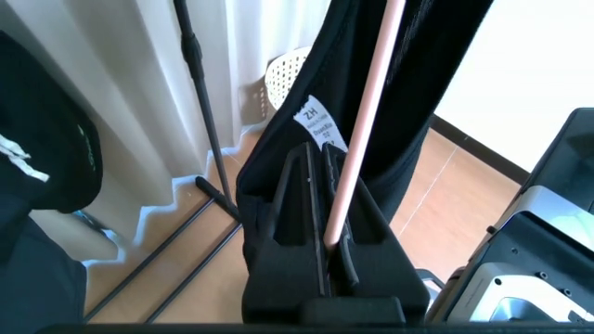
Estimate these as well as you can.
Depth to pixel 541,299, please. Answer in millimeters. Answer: Somewhere near 325 millimeters.
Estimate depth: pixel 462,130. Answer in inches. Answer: It's about 58.4 inches away.
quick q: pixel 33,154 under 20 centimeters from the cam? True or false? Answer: false
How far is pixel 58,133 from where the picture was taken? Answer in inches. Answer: Approximately 19.6 inches.
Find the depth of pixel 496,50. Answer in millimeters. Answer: Roughly 1162 millimeters.
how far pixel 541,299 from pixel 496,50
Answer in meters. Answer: ~1.151 meters
